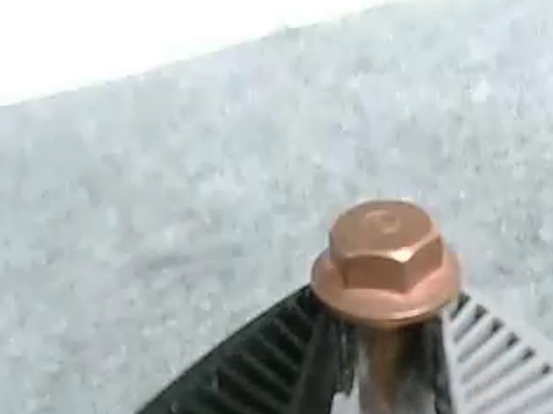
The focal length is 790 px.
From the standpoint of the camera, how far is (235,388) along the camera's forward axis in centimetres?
10.6

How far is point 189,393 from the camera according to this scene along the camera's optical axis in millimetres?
104

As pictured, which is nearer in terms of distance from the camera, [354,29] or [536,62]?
[536,62]

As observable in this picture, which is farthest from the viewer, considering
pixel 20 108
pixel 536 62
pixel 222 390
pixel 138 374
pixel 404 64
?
pixel 20 108

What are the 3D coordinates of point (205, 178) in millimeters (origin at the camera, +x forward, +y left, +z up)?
(359, 31, 13)

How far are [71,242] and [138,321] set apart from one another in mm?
67

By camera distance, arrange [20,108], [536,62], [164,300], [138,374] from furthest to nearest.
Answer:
[20,108]
[536,62]
[164,300]
[138,374]

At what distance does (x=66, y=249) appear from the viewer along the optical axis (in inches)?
13.80

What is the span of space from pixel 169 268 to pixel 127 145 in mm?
101

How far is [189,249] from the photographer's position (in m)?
0.325

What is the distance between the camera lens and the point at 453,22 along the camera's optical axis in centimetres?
39.8

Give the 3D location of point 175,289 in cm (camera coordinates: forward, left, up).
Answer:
(30.9, 3.8, -3.1)

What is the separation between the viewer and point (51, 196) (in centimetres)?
38.5

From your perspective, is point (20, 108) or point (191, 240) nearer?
point (191, 240)

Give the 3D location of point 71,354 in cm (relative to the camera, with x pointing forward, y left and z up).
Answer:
(30.0, 7.2, -5.3)

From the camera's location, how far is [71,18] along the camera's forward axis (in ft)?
1.460

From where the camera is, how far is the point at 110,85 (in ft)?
1.482

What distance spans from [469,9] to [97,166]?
202 millimetres

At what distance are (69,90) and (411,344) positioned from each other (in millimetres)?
384

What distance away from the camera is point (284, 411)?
101 millimetres

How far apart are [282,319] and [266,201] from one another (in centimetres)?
21.5

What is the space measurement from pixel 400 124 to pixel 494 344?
251 mm
